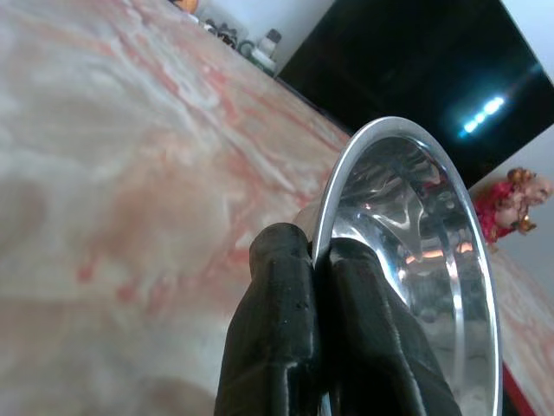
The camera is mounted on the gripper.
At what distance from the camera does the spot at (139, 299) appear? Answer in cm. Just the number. 19.7
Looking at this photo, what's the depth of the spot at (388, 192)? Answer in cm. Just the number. 17.2
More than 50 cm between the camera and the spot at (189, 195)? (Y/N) N
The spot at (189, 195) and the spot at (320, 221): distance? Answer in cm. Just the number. 21.5
